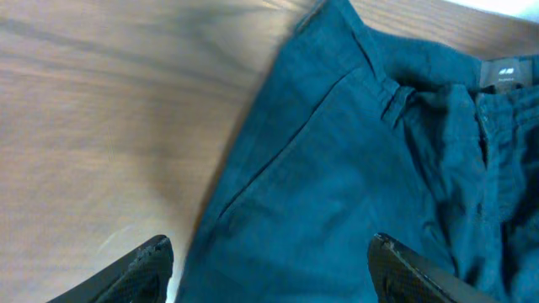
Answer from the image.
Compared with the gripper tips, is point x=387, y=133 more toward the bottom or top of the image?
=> Point x=387, y=133 is nearer the top of the image than the gripper tips.
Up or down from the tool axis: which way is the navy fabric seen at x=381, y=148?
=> It's down in the gripper's frame.
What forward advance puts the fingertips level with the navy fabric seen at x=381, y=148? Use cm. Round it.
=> The navy fabric seen at x=381, y=148 is 16 centimeters ahead.
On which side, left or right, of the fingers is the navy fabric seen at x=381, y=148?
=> Right.
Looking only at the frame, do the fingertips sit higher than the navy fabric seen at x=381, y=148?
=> No.
